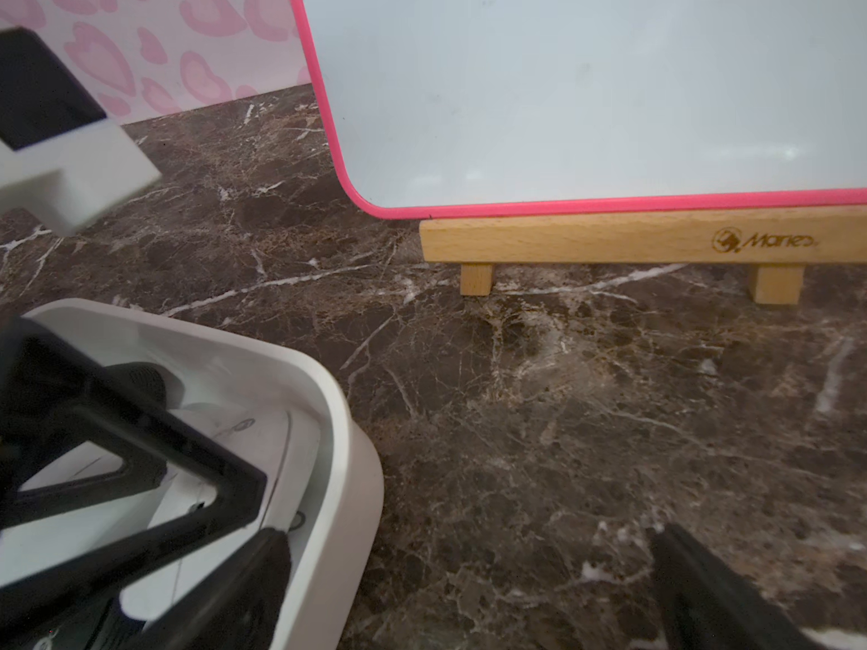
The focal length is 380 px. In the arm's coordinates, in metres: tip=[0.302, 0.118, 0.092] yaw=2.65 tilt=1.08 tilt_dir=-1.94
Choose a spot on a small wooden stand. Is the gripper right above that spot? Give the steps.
Small wooden stand: pixel (782, 240)
Where the gripper would land: (507, 575)
Offset right in the image: about 0.123 m
Offset up in the image: about 0.103 m
Image right, in the arm's axes = (cos(yaw), sin(yaw)) = (cos(2.65), sin(2.65)) = (-0.882, 0.472)
Image up, in the arm's axes = (-sin(yaw), cos(yaw)) = (-0.472, -0.882)
Move = offset right * image right + offset up * image up = 0.123 * (-0.882, 0.472) + 0.103 * (-0.472, -0.882) = (-0.157, -0.033) m
New position = tip + move = (0.302, 0.118) + (-0.157, -0.033) = (0.145, 0.085) m
Distance to move = sqrt((-0.157)^2 + (-0.033)^2) = 0.160 m
Lined up (within 0.02 m)? 0.160 >= 0.02, so no
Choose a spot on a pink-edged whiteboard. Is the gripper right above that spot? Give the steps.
Pink-edged whiteboard: pixel (495, 107)
Where the gripper would land: (507, 575)
Offset right in the image: about 0.016 m, ignoring height (the point only appears left of the landing spot because of the viewpoint)
Offset up in the image: about 0.161 m
Image right, in the arm's axes = (cos(yaw), sin(yaw)) = (cos(2.65), sin(2.65)) = (-0.882, 0.472)
Image up, in the arm's axes = (-sin(yaw), cos(yaw)) = (-0.472, -0.882)
Move = offset right * image right + offset up * image up = 0.016 * (-0.882, 0.472) + 0.161 * (-0.472, -0.882) = (-0.090, -0.134) m
New position = tip + move = (0.302, 0.118) + (-0.090, -0.134) = (0.212, -0.016) m
Distance to move = sqrt((-0.090)^2 + (-0.134)^2) = 0.161 m
Lined up (within 0.02 m)? 0.161 >= 0.02, so no
